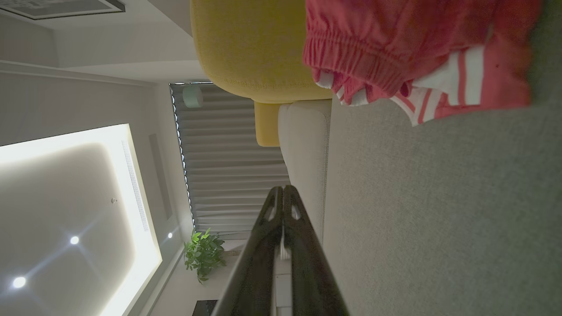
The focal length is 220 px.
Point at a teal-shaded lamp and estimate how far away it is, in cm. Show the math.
Location: (192, 93)
Edge pixels: (192, 84), (192, 107)
Size in pixels = 107 − 84 = 23 px
Physical size ≈ 31.7 cm
Depth = focal length × physical size ÷ size in pixels = 220 × 31.7 ÷ 23 = 303.2 cm
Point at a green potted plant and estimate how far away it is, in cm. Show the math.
Location: (203, 249)
Edge pixels: (186, 266), (220, 239)
Size in pixels = √((220 − 186)² + (266 − 239)²) = 43 px
Physical size ≈ 69.0 cm
Depth = focal length × physical size ÷ size in pixels = 220 × 69.0 ÷ 43 = 353.0 cm
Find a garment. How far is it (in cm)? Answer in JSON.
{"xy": [477, 82], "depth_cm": 10.2}
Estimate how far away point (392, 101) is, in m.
0.19
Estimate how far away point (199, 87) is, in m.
3.24
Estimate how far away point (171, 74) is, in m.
2.45
